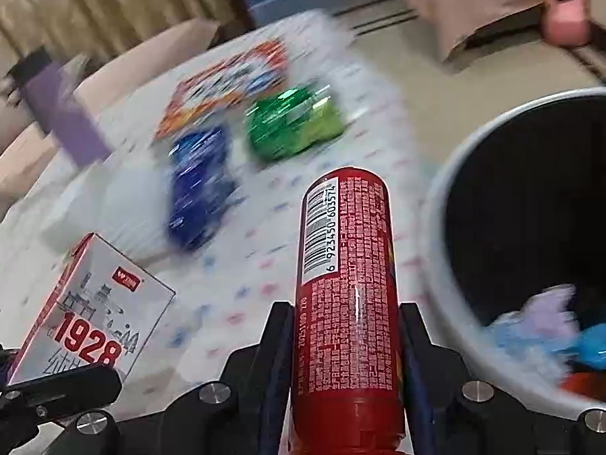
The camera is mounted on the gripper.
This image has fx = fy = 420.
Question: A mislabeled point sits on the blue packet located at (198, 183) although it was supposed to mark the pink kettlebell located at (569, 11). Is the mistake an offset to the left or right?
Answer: left

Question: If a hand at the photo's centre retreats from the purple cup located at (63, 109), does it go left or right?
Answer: right

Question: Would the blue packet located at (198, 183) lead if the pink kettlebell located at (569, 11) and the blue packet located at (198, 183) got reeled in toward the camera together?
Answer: yes

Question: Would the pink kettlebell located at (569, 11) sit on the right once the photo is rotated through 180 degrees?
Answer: no

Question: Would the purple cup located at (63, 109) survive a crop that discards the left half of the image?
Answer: no

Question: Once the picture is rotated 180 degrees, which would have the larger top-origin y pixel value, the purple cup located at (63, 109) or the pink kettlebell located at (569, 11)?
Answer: the pink kettlebell

